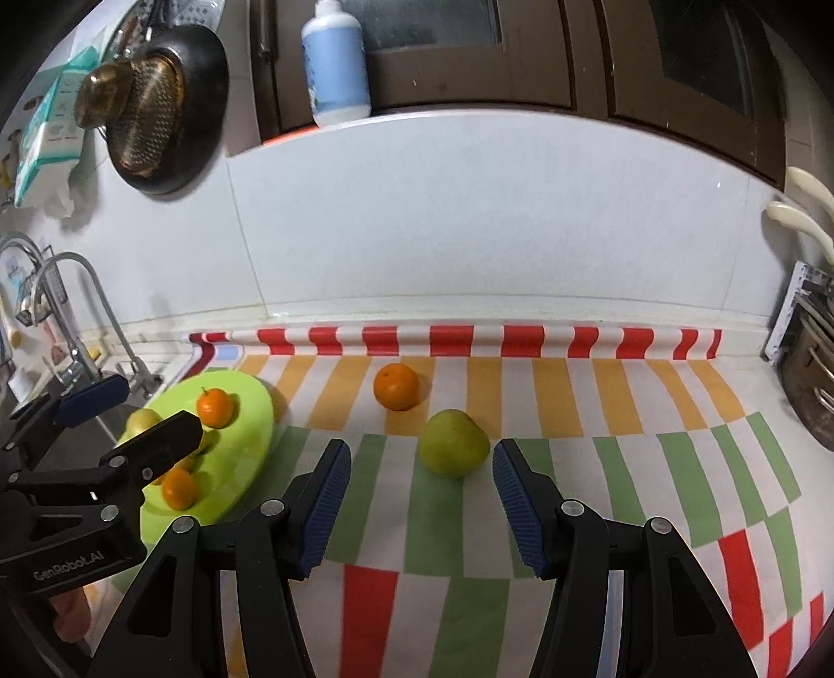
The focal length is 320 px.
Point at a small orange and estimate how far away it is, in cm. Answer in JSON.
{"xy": [395, 382], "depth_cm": 27.4}
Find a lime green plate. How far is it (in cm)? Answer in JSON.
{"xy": [227, 469], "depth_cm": 23.3}
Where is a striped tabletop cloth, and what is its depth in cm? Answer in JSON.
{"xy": [635, 420], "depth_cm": 24.6}
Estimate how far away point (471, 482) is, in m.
0.223
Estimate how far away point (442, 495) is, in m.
0.216
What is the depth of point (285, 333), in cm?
34.9
